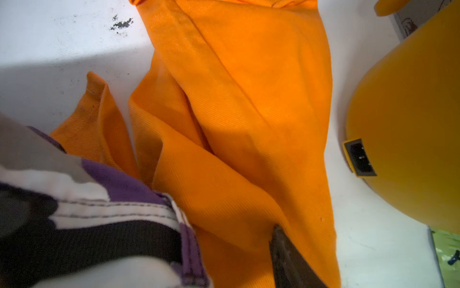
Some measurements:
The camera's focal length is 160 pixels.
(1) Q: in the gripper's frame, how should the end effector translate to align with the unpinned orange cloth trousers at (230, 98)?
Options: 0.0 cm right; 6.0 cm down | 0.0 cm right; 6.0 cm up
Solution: 0.0 cm right; 6.0 cm up
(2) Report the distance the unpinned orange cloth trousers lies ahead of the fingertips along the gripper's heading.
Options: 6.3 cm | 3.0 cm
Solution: 6.3 cm
